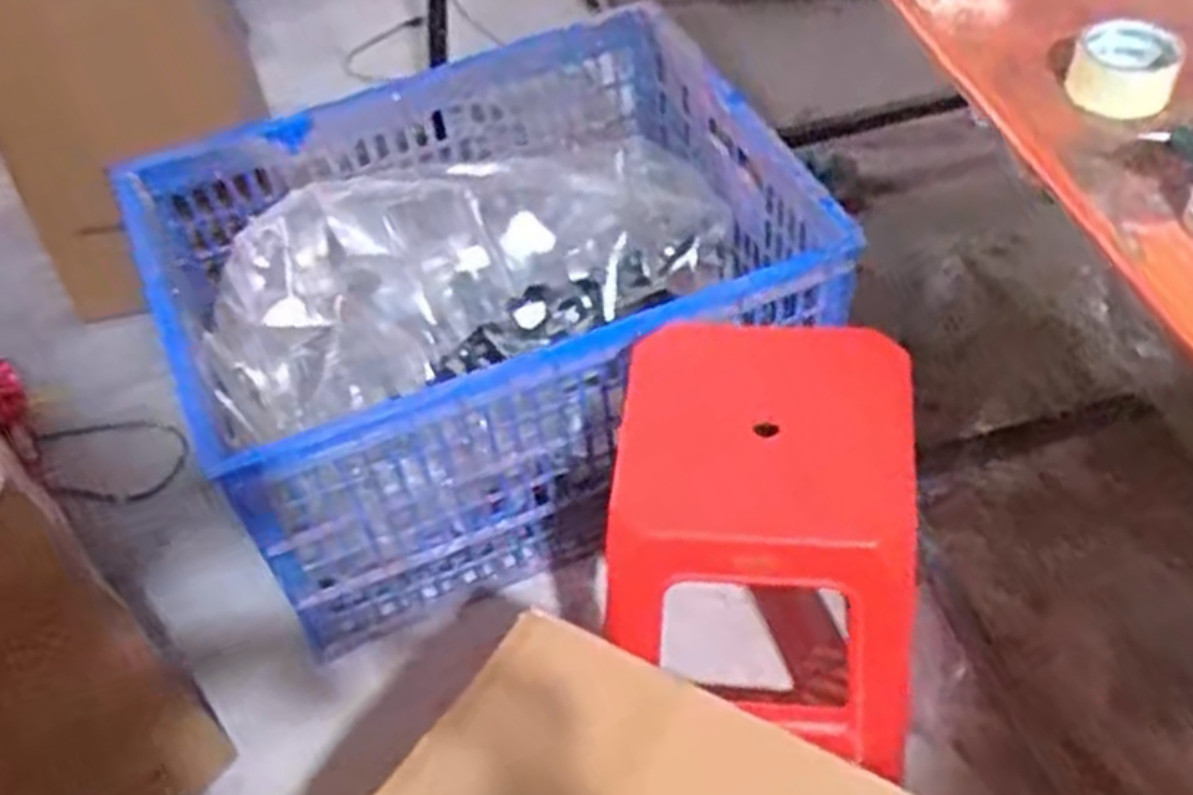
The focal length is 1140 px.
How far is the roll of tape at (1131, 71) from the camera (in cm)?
101.0
